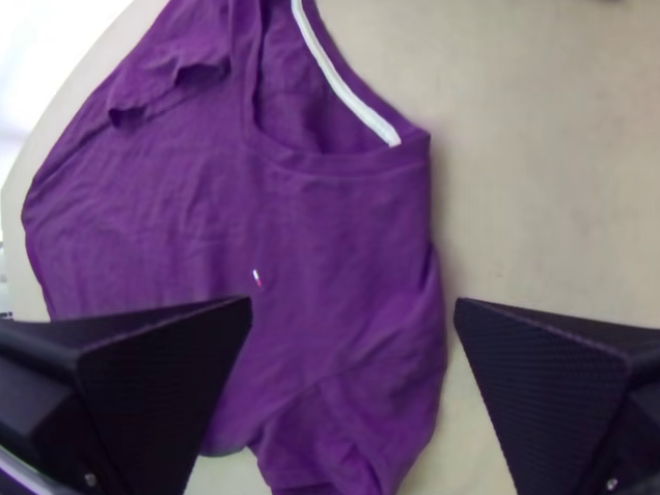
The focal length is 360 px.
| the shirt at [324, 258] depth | 0.237 metres |
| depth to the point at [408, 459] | 0.210 metres |
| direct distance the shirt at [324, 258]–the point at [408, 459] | 0.152 metres |
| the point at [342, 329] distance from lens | 0.233 metres |
